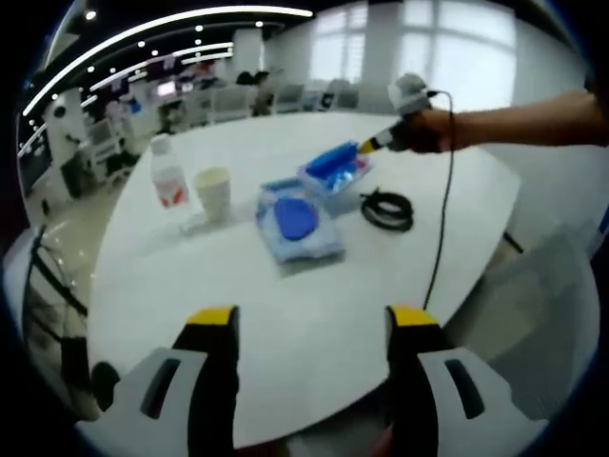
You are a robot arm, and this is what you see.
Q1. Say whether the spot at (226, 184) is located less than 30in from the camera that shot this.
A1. yes

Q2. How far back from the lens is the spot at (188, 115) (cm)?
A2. around 222.2cm

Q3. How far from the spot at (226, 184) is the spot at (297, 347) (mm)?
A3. around 272mm

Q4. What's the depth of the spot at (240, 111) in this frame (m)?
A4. around 2.033m

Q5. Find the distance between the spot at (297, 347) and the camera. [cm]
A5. around 20.0cm

